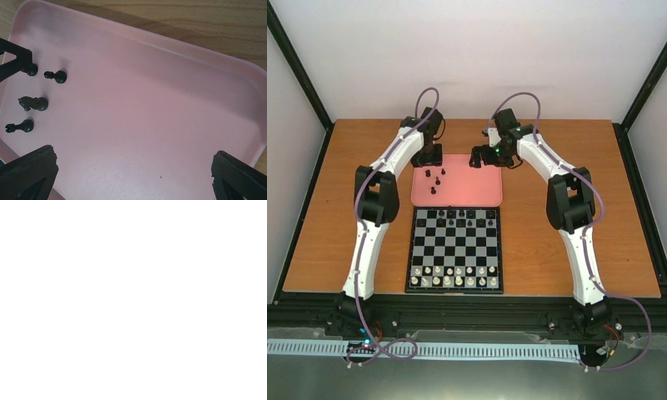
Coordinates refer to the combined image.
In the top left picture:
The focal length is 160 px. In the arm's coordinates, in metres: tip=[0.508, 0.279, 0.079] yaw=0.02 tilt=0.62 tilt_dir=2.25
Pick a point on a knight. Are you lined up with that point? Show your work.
Knight: pixel (33, 103)
Where the gripper would land if lowered vertically: (161, 138)
Offset right in the picture: about -0.150 m
Offset up in the picture: about 0.031 m
Picture right, in the arm's axes = (cos(yaw), sin(yaw)) = (cos(0.02), sin(0.02)) = (1.000, 0.020)
Picture up, in the arm's axes = (-sin(yaw), cos(yaw)) = (-0.020, 1.000)
Move = offset right * picture right + offset up * picture up = -0.150 * (1.000, 0.020) + 0.031 * (-0.020, 1.000) = (-0.151, 0.028) m
New position = tip + move = (0.508, 0.279) + (-0.151, 0.028) = (0.357, 0.307) m
Distance to move = sqrt((-0.151)^2 + 0.028^2) = 0.154 m
Lined up (within 0.02 m)? 0.154 >= 0.02, so no
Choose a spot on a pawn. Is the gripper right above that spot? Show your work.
Pawn: pixel (56, 76)
Where the gripper would land if lowered vertically: (161, 138)
Offset right in the picture: about -0.120 m
Offset up in the picture: about 0.062 m
Picture right, in the arm's axes = (cos(yaw), sin(yaw)) = (cos(0.02), sin(0.02)) = (1.000, 0.020)
Picture up, in the arm's axes = (-sin(yaw), cos(yaw)) = (-0.020, 1.000)
Move = offset right * picture right + offset up * picture up = -0.120 * (1.000, 0.020) + 0.062 * (-0.020, 1.000) = (-0.121, 0.060) m
New position = tip + move = (0.508, 0.279) + (-0.121, 0.060) = (0.387, 0.339) m
Distance to move = sqrt((-0.121)^2 + 0.060^2) = 0.135 m
Lined up (within 0.02 m)? 0.135 >= 0.02, so no
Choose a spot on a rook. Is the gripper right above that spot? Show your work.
Rook: pixel (20, 126)
Where the gripper would land if lowered vertically: (161, 138)
Offset right in the picture: about -0.179 m
Offset up in the picture: about 0.002 m
Picture right, in the arm's axes = (cos(yaw), sin(yaw)) = (cos(0.02), sin(0.02)) = (1.000, 0.020)
Picture up, in the arm's axes = (-sin(yaw), cos(yaw)) = (-0.020, 1.000)
Move = offset right * picture right + offset up * picture up = -0.179 * (1.000, 0.020) + 0.002 * (-0.020, 1.000) = (-0.179, -0.002) m
New position = tip + move = (0.508, 0.279) + (-0.179, -0.002) = (0.329, 0.277) m
Distance to move = sqrt((-0.179)^2 + (-0.002)^2) = 0.179 m
Lined up (within 0.02 m)? 0.179 >= 0.02, so no
